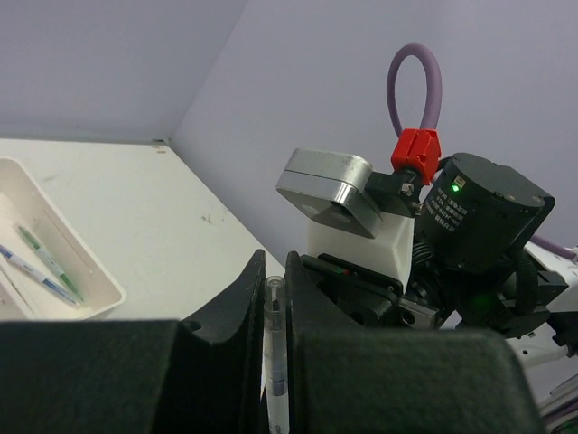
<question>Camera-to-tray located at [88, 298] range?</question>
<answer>0.447 m</answer>
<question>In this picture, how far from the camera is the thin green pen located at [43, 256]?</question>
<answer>0.454 m</answer>
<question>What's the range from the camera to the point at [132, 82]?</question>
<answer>0.738 m</answer>
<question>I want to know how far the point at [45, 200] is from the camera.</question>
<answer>0.460 m</answer>
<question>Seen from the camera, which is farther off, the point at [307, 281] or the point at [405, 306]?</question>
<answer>the point at [405, 306]</answer>
